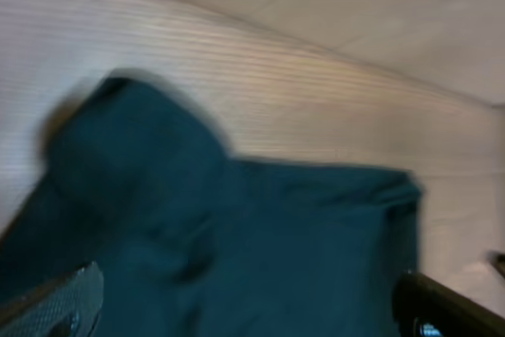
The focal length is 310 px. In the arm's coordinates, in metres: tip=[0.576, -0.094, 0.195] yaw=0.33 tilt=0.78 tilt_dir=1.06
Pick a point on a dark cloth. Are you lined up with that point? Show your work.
Dark cloth: at (245, 249)
Spot straight below the gripper: (108, 215)
Offset right in the image ≈ 0.141 m
Offset up in the image ≈ -0.045 m
Image right, in the arm's axes = (cos(yaw), sin(yaw)) = (cos(0.33), sin(0.33)) = (0.946, 0.324)
Image up, in the arm's axes = (-sin(yaw), cos(yaw)) = (-0.324, 0.946)
Move = offset right * image right + offset up * image up = 0.141 * (0.946, 0.324) + (-0.045) * (-0.324, 0.946) = (0.148, 0.003) m
Target = tip + move = (0.576, -0.094) + (0.148, 0.003) = (0.724, -0.091) m
Distance to move = sqrt(0.148^2 + 0.003^2) = 0.148 m
Lined up (within 0.02 m)? 0.148 >= 0.02, so no
